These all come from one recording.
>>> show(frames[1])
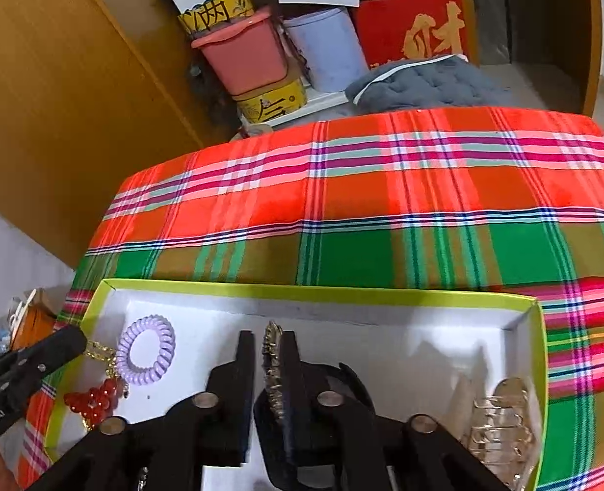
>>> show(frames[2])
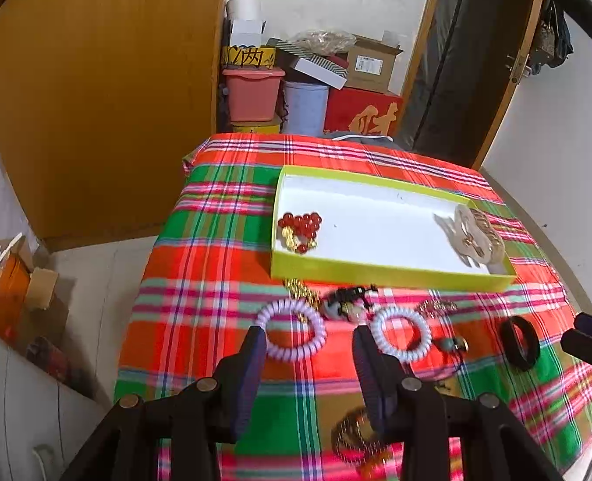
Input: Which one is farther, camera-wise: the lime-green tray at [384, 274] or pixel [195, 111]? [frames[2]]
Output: pixel [195, 111]
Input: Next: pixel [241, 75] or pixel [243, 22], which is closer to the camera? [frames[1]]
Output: pixel [243, 22]
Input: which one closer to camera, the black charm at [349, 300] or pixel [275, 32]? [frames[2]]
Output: black charm at [349, 300]
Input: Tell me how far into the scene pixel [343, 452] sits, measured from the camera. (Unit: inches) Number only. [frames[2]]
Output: 5.3
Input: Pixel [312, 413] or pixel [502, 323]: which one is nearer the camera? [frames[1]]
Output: pixel [312, 413]
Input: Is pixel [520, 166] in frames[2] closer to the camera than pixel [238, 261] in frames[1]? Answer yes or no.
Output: No.
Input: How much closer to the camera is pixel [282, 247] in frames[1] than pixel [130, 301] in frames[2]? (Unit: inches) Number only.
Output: 20.4
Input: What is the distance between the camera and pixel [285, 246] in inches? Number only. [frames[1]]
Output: 7.9
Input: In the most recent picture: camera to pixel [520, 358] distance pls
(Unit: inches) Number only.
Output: 7.1
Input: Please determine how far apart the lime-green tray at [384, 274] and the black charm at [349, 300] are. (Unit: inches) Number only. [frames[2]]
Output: 1.6
